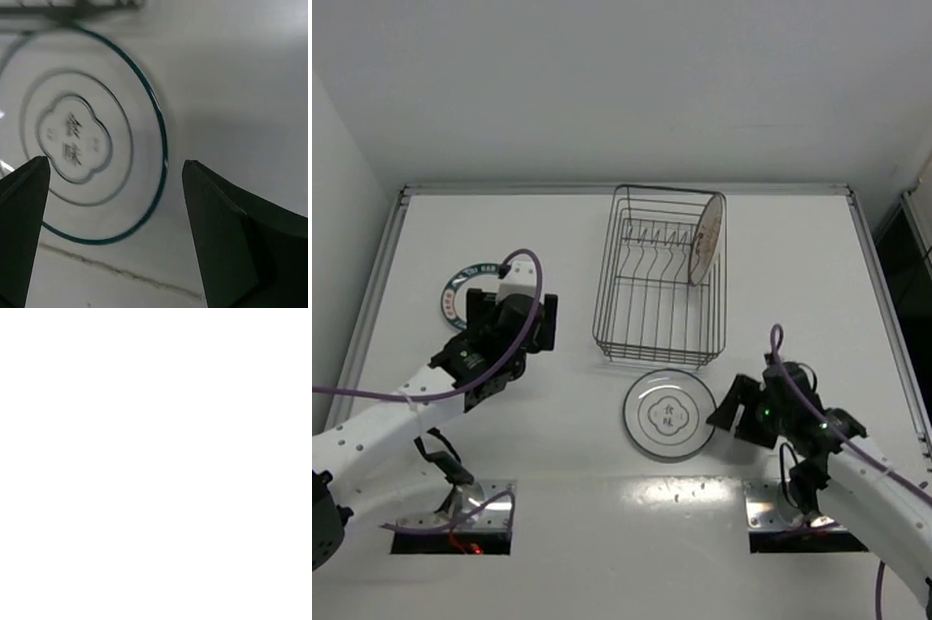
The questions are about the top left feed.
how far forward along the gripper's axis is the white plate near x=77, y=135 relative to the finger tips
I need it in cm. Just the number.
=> 8.2
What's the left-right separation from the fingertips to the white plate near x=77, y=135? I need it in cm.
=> left: 3.1
